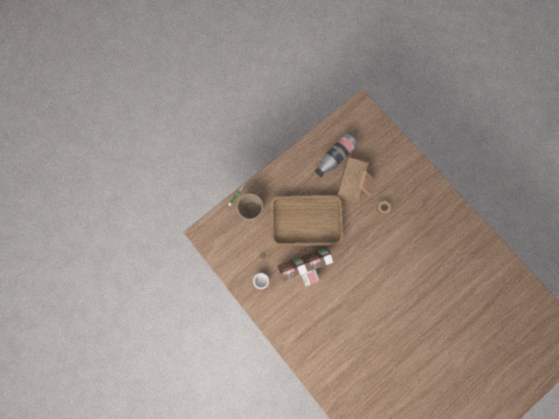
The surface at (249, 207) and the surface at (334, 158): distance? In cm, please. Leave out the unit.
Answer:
31.2
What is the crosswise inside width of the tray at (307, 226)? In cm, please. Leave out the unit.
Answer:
14.1
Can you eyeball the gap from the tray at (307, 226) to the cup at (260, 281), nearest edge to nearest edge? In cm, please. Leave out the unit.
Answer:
9.5
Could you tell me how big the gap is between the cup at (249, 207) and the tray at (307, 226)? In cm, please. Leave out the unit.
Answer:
2.5
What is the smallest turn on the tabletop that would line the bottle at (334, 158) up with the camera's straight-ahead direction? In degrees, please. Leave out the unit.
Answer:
47
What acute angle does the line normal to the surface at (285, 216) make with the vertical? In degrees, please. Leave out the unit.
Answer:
0
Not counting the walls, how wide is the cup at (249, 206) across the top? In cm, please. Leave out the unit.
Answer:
7.4
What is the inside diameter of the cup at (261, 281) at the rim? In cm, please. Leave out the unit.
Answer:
4.0
